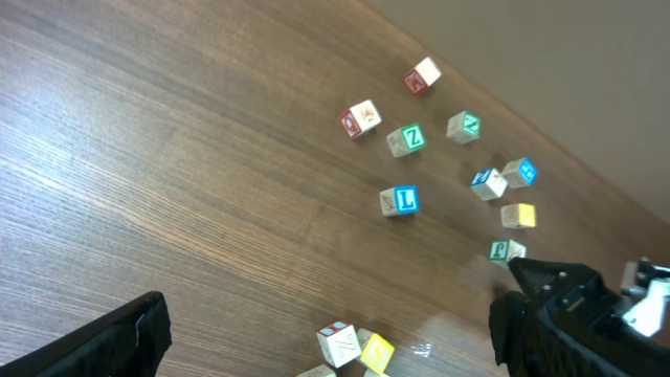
The axial distance from the jaws to the numeral cube near 361,116 is 31.1 cm.
Checking the white cube near 489,183 against the blue-edged cube near 399,198, the one nearer my gripper is the blue-edged cube.
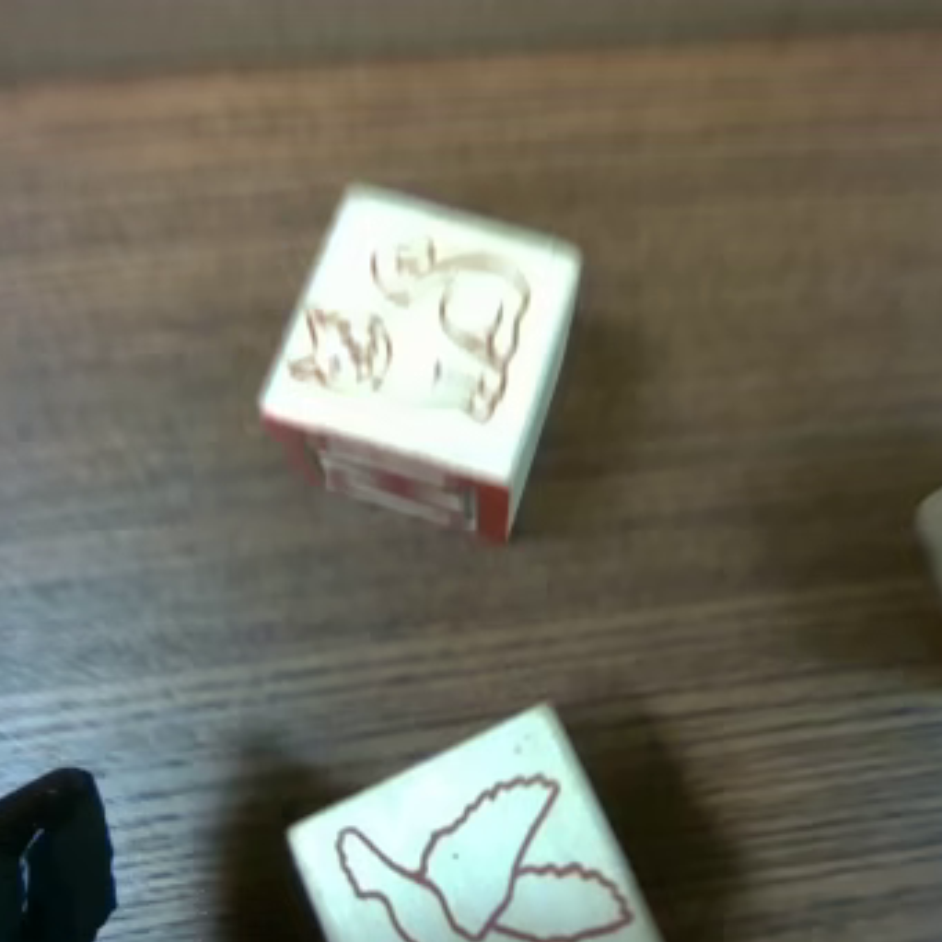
The axial distance from the jaws to the cream cube near 410,388 is 2.6 cm.
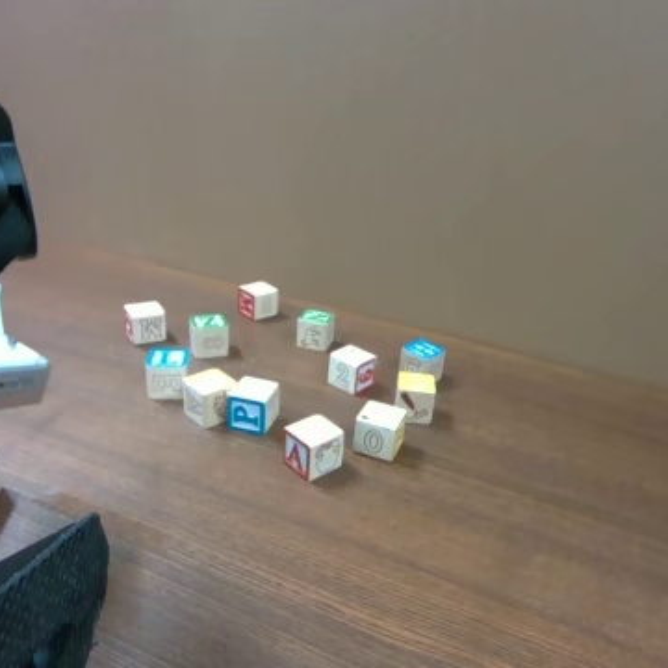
The axial distance from the jaws to the cream cube near 377,438 is 28.5 cm.
